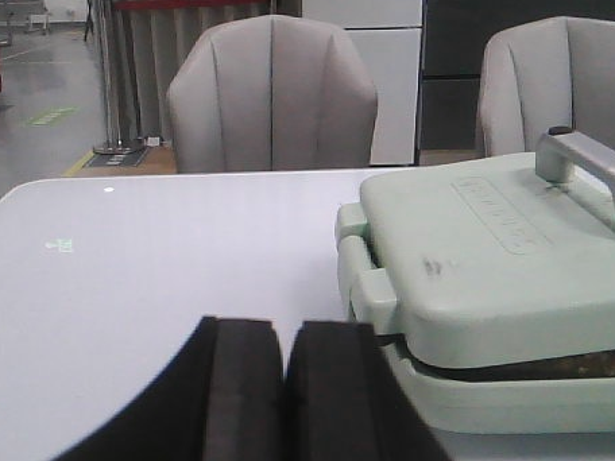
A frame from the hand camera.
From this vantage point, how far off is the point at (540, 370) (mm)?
I'd say 361 millimetres.

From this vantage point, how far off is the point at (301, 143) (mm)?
I'd say 1624 millimetres.

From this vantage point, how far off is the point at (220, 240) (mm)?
I'd say 706 millimetres.

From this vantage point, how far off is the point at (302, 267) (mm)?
I'd say 638 millimetres.

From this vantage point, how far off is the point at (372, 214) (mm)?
I'd say 496 millimetres.

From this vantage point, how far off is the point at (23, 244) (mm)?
I'd say 702 millimetres.

